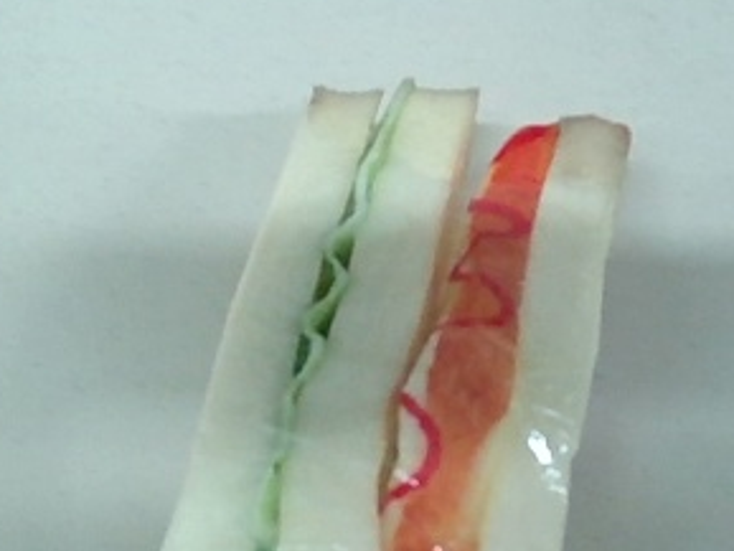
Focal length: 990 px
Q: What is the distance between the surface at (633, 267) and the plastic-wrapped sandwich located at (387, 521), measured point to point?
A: Roughly 98 millimetres in a straight line.
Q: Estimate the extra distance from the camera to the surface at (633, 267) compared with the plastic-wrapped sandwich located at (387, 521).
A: About 79 millimetres.
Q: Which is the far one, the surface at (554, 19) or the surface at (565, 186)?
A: That's the surface at (554, 19).
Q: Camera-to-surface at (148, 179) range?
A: Looks like 187 millimetres.
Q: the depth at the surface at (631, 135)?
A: About 186 millimetres.
